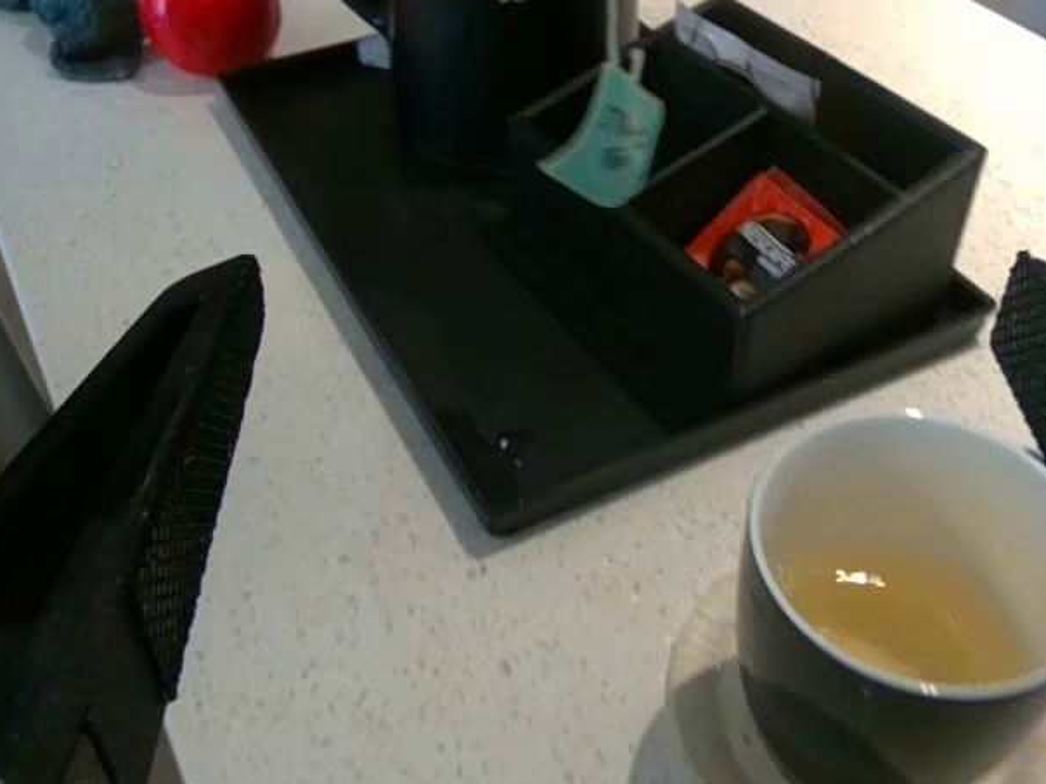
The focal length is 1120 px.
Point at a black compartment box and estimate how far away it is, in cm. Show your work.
Position in the image: (880, 161)
Edges: (565, 308), (906, 103)
Apparent span = √((906 − 565)² + (308 − 103)²) = 398 px
Real span ≈ 16.6 cm
Distance = focal length × real span / apparent span = 1120 × 16.6 / 398 = 46.7 cm
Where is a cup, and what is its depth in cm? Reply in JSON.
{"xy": [880, 736], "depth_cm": 26.8}
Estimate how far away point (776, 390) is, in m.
0.442
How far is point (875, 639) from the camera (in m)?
0.335
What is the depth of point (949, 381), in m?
0.463
